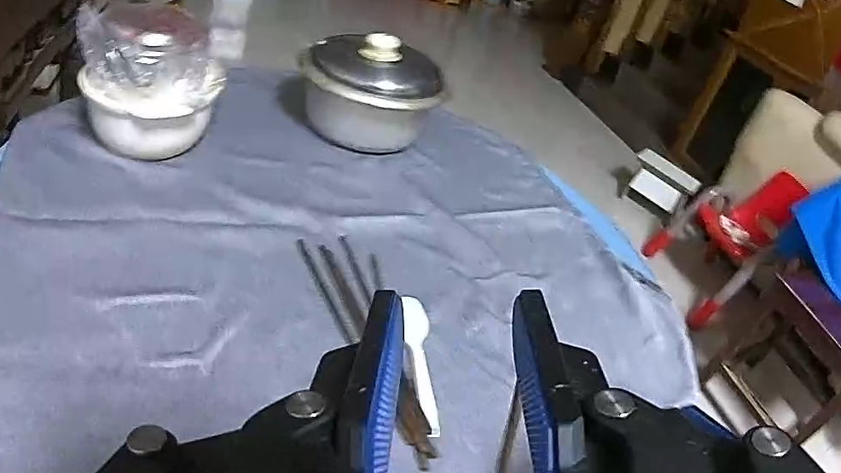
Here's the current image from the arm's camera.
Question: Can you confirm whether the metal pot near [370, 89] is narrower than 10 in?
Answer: Yes.

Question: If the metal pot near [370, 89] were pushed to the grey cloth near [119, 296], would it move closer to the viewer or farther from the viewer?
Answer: Closer.

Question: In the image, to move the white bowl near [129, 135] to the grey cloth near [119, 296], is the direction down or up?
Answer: Down.

